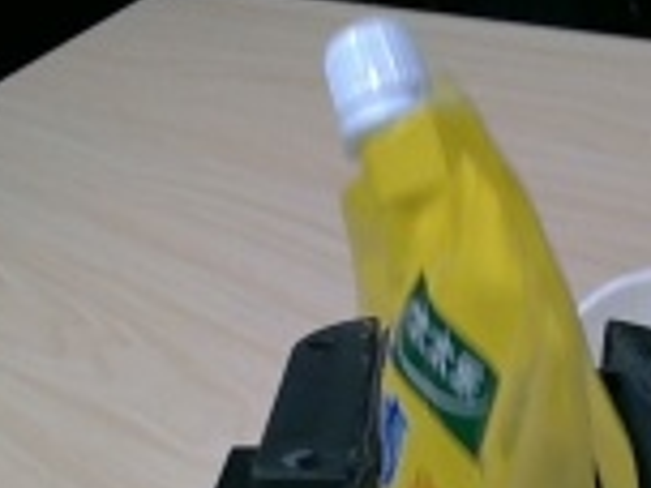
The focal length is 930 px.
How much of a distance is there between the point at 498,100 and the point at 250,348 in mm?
227

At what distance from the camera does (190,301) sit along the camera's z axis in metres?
0.48

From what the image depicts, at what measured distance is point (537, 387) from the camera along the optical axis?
74mm

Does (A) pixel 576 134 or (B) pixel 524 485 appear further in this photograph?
(A) pixel 576 134

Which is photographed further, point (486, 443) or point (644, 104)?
point (644, 104)

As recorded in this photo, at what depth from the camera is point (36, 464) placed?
41.0 cm

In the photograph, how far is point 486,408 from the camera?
0.07m

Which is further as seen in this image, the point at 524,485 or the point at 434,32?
the point at 434,32

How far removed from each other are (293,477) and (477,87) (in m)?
0.52

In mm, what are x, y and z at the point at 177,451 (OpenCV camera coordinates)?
(-62, 88, 394)

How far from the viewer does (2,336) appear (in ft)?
1.63

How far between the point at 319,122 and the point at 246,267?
14.1 centimetres

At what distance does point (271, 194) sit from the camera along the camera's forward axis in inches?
21.09

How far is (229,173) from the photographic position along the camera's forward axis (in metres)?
0.57

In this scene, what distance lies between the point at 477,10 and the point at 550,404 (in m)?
1.71

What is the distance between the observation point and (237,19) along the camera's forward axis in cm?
75.8

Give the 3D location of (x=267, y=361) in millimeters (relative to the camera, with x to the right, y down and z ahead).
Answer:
(-25, 54, 422)

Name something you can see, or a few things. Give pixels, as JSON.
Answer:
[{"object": "white cap", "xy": [374, 66]}]
